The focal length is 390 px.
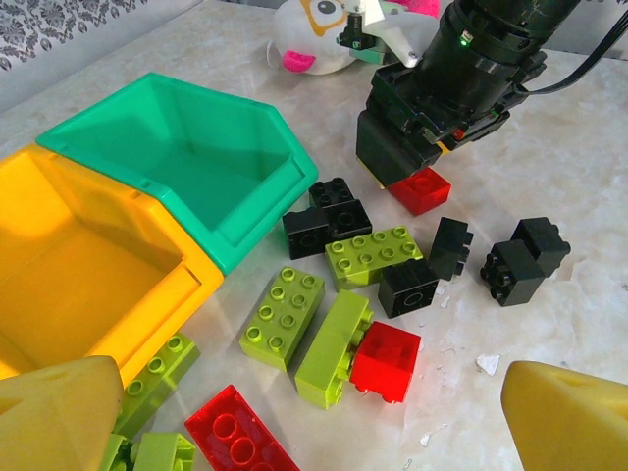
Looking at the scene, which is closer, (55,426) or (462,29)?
(55,426)

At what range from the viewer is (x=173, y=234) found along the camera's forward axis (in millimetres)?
240

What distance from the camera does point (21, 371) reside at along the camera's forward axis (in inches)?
7.81

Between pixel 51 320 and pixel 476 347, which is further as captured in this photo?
pixel 51 320

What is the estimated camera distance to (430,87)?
0.812 ft

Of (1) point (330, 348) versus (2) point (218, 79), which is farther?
(2) point (218, 79)

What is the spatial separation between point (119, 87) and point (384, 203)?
15.52 inches

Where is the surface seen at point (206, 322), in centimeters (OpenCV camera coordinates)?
(-7.1, 5.9, 27.1)

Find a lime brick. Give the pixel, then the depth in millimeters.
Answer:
(333, 347), 220 millimeters

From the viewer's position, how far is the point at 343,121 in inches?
16.55

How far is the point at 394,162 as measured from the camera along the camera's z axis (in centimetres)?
27.3

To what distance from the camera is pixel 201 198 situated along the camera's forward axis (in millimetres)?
348

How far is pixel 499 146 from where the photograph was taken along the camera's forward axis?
0.375m

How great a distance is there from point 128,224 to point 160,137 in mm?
147

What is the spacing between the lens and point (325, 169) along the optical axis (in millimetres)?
370

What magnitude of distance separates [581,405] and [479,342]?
0.193 meters

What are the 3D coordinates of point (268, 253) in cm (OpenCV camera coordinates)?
(-3.1, 1.2, 30.8)

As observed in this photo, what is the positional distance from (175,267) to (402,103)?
7.37 inches
